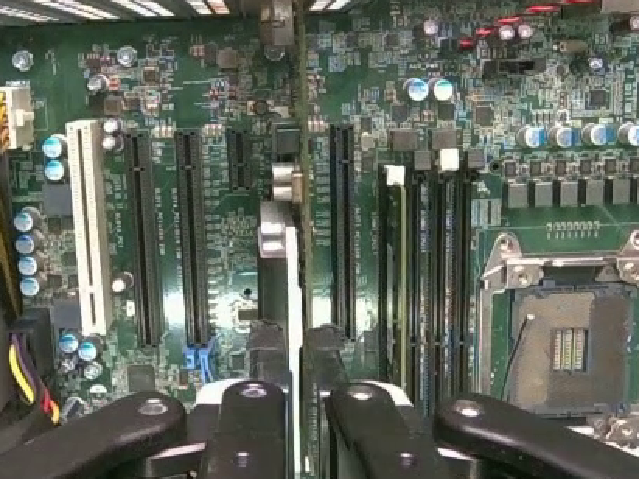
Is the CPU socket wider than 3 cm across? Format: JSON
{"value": true}
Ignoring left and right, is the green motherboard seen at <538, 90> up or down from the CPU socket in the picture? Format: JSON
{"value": "up"}
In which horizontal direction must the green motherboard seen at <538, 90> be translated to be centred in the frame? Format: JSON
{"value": "left"}
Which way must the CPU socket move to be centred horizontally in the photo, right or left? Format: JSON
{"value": "left"}
